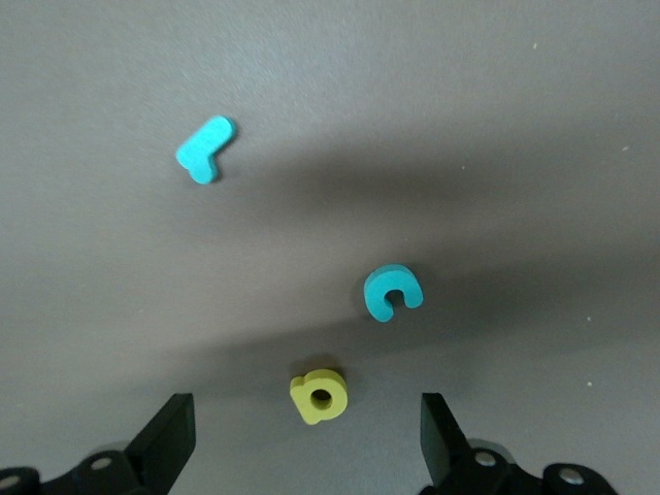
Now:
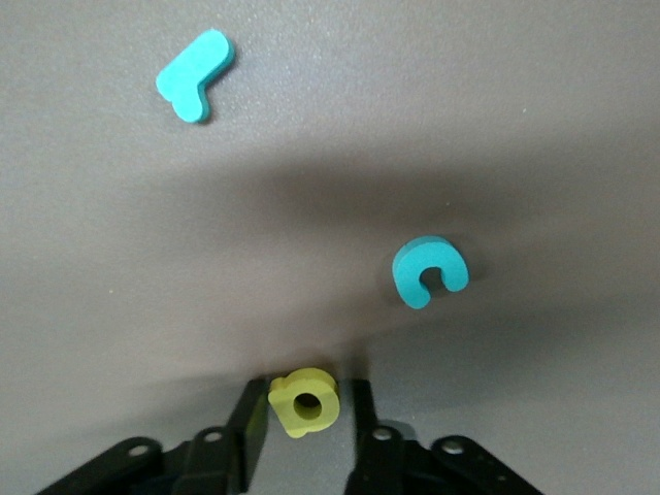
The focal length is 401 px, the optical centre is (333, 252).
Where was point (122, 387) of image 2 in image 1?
[149, 388]
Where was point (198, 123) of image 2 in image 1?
[209, 183]
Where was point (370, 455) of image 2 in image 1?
on the gripper
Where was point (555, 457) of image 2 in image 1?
[500, 436]
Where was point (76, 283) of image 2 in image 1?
[112, 307]
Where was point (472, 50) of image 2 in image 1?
[419, 123]
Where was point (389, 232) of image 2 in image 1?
[360, 262]
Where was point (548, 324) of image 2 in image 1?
[489, 330]
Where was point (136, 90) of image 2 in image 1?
[159, 159]
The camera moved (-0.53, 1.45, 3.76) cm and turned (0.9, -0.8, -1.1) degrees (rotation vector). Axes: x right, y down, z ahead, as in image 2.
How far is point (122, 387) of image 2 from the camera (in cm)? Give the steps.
Same point in image 1: (149, 388)
Lens distortion: small
Without the rotation = (149, 388) rotated by (-0.9, 0.8, 1.1) degrees = (152, 391)
Parallax in x = 152 - 122 = 30 px
Pixels from centre = 152 - 333 = -181 px
Depth = (focal length * move right - pixels from centre * move ahead) / parallax = (401 * (-0.53) - (-181) * 3.76) / 30 = (-212.53 - (-680.56)) / 30 = 468.03 / 30 = 15.6 cm
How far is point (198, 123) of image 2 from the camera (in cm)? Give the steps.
Same point in image 1: (209, 183)
Lens distortion: small
Without the rotation = (209, 183) rotated by (-0.9, 0.8, 1.1) degrees = (217, 187)
Parallax in y = 187 - 123 = 64 px
Pixels from centre = 187 - 252 = -65 px
Depth = (focal length * move down - pixels from centre * move ahead) / parallax = (401 * 1.45 - (-65) * 3.76) / 64 = (581.45 - (-244.4)) / 64 = 825.85 / 64 = 12.9 cm
